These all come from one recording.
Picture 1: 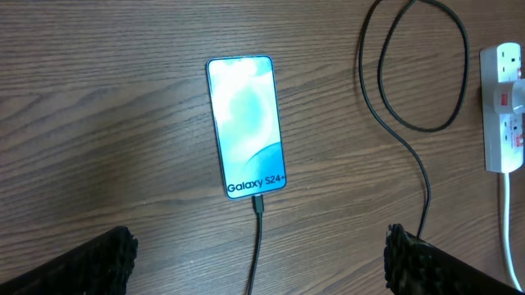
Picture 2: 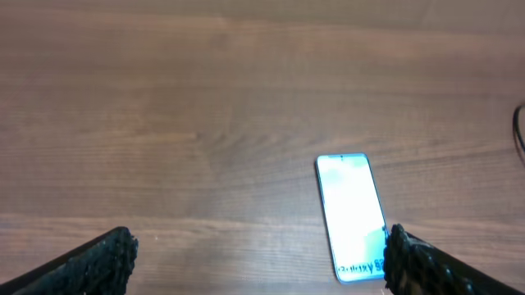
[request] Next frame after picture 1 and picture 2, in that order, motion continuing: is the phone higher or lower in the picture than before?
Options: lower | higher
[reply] lower
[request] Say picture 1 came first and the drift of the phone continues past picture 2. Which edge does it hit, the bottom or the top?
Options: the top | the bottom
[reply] the bottom
